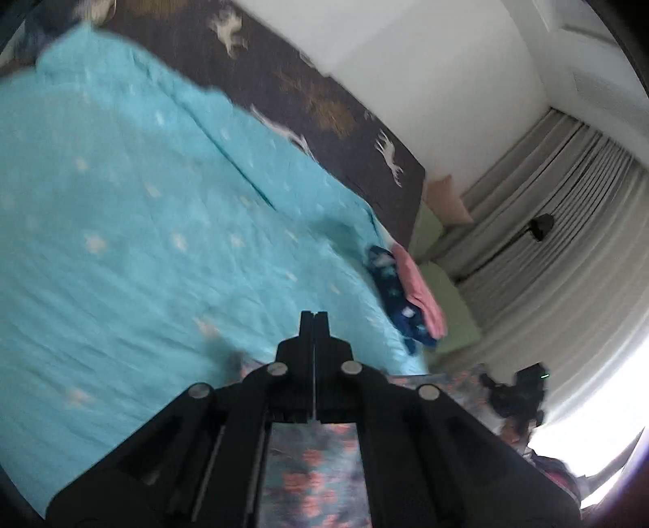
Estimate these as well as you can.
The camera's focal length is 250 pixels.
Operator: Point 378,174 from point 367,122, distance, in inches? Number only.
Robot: 11.1
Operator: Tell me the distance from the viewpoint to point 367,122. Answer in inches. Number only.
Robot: 42.5
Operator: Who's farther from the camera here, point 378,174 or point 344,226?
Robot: point 378,174
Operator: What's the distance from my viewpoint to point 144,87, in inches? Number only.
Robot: 17.6
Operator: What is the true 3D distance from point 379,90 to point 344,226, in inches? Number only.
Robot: 32.0
